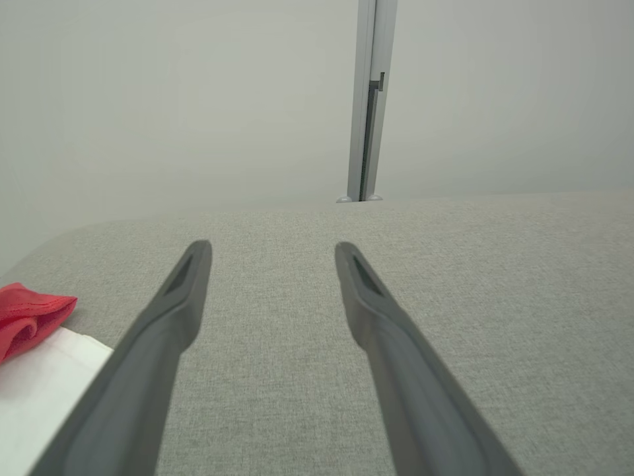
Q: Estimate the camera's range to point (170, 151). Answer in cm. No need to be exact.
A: 66 cm
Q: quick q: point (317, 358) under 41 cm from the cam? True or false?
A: True
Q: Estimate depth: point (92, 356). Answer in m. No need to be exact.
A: 0.23 m
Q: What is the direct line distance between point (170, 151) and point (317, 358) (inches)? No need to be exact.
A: 23 in
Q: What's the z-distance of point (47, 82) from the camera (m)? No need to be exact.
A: 0.55 m
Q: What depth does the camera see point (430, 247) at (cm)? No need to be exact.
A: 35 cm
